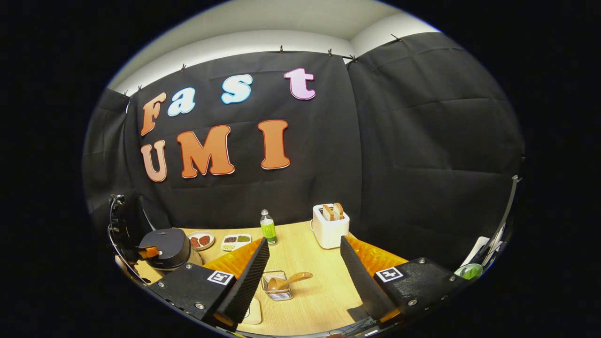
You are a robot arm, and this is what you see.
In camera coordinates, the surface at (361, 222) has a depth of 0.958 m.
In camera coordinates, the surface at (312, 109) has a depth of 0.843 m.
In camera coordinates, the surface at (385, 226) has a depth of 0.770 m.
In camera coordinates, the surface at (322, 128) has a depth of 0.871 m.
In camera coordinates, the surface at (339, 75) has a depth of 0.836 m.
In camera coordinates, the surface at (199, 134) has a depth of 0.706 m.
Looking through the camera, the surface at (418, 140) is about 0.567 m away.
